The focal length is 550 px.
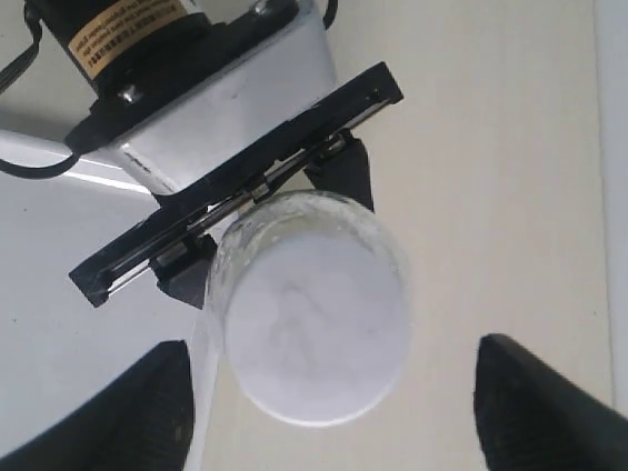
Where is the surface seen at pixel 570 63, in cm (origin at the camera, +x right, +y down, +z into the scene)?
(21.0, -14.0, 44.3)

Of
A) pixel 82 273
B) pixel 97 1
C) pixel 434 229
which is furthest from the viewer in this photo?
pixel 434 229

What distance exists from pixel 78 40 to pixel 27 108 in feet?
0.394

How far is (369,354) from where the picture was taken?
0.388ft

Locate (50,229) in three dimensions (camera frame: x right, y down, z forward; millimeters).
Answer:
(-142, -3, 302)

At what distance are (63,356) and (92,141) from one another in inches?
6.83

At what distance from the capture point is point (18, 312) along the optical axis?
293 millimetres

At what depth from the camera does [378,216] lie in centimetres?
37.0

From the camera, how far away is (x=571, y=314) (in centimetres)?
41.0

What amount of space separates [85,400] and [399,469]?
19.4 centimetres

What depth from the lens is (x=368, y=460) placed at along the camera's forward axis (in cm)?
34.7

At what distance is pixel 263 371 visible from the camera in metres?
0.121

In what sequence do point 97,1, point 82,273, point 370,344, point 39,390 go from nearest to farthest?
1. point 370,344
2. point 97,1
3. point 82,273
4. point 39,390

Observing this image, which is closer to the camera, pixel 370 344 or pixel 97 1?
pixel 370 344

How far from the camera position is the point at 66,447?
0.253 ft

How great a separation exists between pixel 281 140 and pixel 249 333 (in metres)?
0.116

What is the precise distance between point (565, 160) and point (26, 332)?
38.8 centimetres

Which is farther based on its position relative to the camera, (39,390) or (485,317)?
(485,317)

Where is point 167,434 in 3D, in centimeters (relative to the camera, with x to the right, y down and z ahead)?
(-2.7, 3.7, 10.3)

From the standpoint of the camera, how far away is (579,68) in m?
0.446

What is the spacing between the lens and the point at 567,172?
0.426 metres

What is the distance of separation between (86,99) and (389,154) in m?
0.194

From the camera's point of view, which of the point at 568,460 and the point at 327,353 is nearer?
the point at 568,460
